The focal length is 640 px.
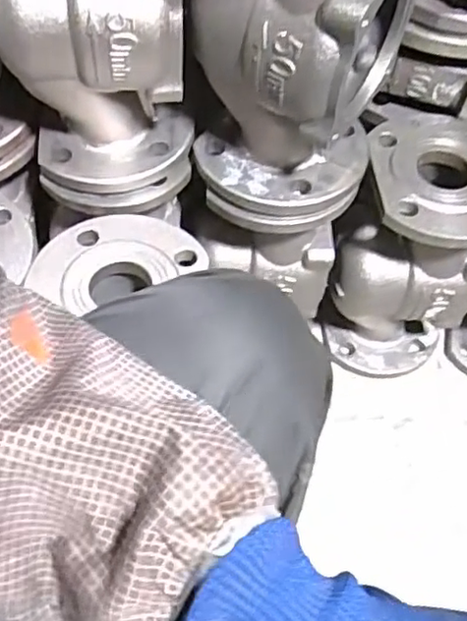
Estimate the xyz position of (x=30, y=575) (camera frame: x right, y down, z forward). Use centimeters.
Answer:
(-7.0, 9.1, 21.5)

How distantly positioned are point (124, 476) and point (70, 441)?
0.071 ft

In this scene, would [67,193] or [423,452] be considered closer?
[67,193]

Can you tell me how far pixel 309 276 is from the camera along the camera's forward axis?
66.5 centimetres

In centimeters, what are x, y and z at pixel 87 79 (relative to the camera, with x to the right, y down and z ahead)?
(-11.3, -17.9, 48.5)

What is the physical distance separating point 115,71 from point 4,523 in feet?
1.22

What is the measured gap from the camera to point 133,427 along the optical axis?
0.20 meters

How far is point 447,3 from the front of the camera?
544 mm

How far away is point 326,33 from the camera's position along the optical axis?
1.373ft

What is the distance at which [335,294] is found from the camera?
0.70 meters

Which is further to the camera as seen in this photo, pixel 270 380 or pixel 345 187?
pixel 345 187

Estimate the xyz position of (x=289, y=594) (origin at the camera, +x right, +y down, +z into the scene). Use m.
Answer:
(0.016, 0.084, 0.191)

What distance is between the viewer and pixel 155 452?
20.5 cm

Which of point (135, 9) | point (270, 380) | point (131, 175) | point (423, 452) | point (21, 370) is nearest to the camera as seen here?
point (21, 370)

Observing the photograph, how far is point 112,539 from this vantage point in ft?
0.68

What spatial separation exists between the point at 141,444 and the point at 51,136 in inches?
17.45

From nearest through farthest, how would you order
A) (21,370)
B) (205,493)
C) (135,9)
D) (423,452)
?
(205,493), (21,370), (135,9), (423,452)

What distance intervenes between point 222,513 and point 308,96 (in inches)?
14.11

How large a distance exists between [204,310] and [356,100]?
0.30m

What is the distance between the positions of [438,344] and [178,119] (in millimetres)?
425

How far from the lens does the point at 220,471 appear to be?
0.20 metres

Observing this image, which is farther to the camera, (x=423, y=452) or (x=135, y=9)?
(x=423, y=452)

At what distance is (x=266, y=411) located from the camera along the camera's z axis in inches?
11.34
